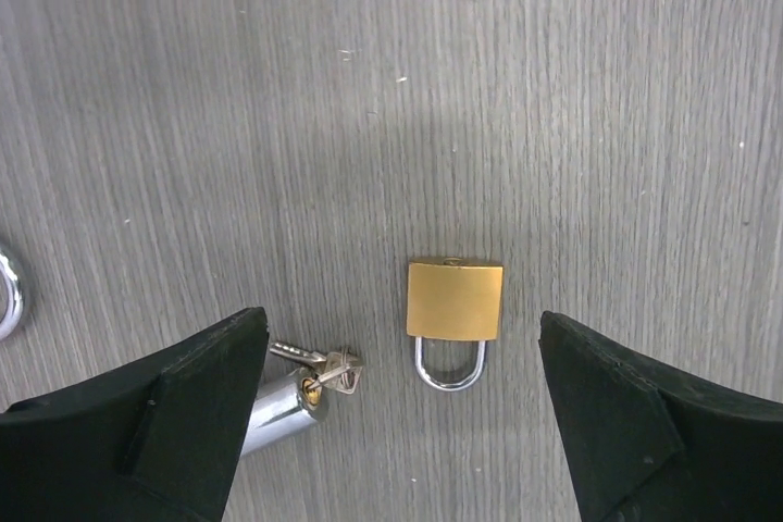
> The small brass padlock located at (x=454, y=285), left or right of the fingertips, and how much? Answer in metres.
0.020 m right
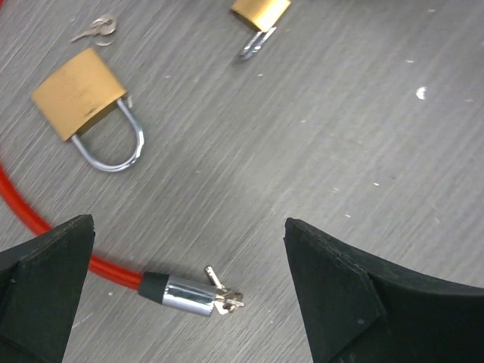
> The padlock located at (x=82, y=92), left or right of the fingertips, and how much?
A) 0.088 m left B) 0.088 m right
A) 0.088 m left
